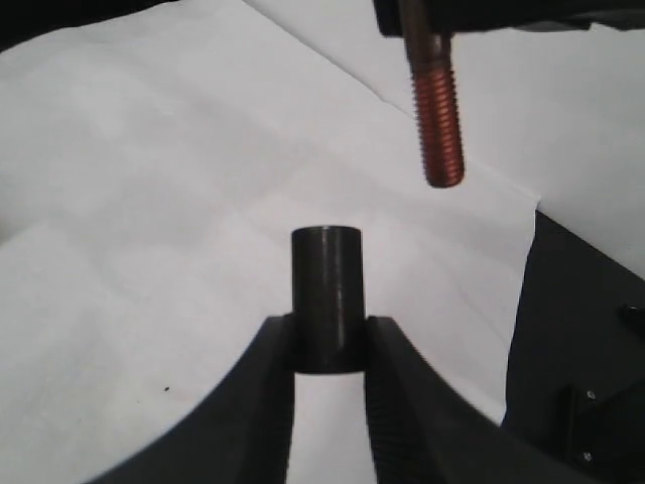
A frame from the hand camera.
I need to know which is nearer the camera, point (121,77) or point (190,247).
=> Point (190,247).
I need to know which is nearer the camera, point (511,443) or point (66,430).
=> Point (511,443).
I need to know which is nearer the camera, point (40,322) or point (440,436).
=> Point (440,436).
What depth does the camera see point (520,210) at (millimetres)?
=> 701 millimetres.
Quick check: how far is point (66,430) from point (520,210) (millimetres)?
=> 601 millimetres.
